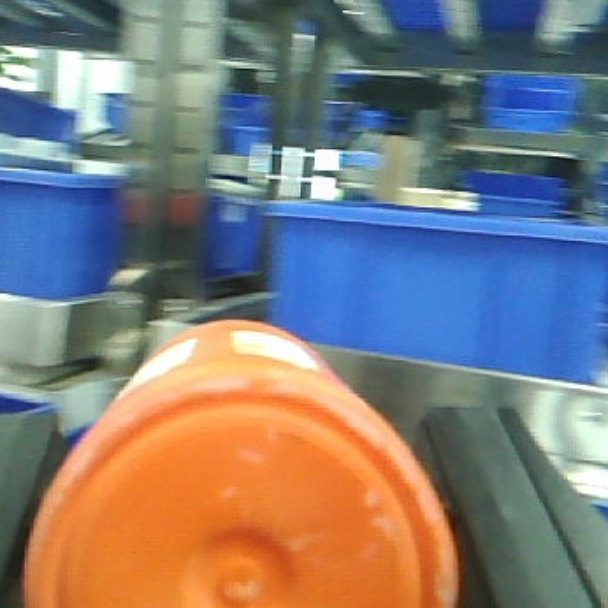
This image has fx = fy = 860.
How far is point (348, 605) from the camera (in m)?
0.089
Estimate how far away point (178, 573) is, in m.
0.089
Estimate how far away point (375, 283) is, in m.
0.909
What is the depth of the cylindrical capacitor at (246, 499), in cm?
9.1
